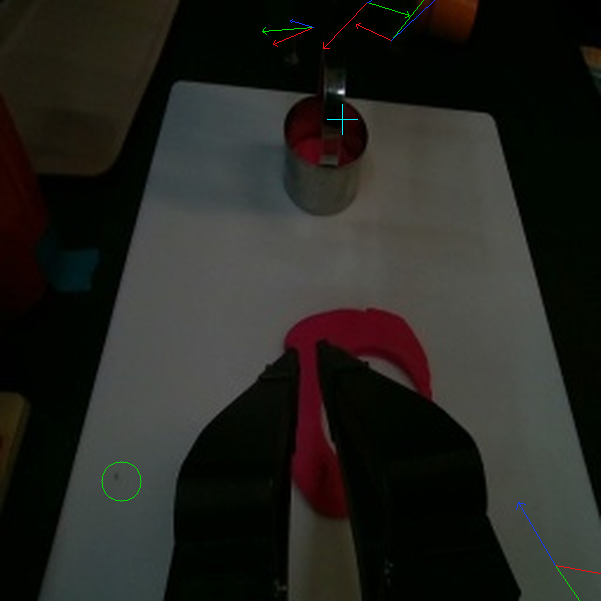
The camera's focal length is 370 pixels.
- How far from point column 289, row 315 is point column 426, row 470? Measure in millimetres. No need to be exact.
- 162 mm
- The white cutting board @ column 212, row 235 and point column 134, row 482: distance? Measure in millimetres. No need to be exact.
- 125 mm
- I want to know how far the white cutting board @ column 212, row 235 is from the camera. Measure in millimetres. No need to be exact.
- 253 mm
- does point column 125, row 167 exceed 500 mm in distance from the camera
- no
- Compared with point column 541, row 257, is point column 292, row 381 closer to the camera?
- yes
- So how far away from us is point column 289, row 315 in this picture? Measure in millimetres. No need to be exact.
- 230 mm
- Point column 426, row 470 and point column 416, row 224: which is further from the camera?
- point column 416, row 224
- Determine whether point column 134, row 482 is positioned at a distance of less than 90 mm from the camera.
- no
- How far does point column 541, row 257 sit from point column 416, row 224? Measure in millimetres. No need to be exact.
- 93 mm
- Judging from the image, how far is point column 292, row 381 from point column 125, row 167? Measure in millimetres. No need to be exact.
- 228 mm
